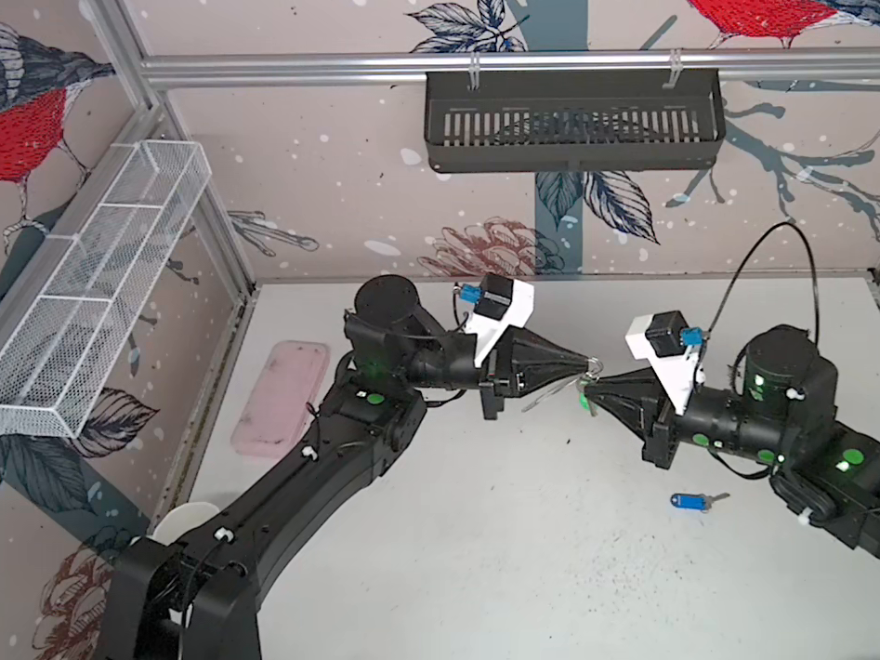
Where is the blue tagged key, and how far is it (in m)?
(699, 503), 0.950 m
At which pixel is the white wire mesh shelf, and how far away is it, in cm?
(96, 294), 80.4 cm
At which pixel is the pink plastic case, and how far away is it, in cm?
(278, 404), 107.0 cm
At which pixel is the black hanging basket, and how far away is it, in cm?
(579, 121), 108.8 cm
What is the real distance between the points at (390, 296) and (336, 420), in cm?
12.0
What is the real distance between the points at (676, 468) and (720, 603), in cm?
33.3
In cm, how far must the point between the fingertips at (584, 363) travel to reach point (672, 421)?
10.7
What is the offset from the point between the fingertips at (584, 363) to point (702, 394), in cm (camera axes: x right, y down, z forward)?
10.6, 2.7, -4.4
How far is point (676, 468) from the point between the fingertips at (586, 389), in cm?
11.8
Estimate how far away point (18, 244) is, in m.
0.770
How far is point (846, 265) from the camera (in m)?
1.282
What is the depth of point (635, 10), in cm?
94.1
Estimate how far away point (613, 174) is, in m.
1.145
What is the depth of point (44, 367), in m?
0.729
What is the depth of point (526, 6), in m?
0.936
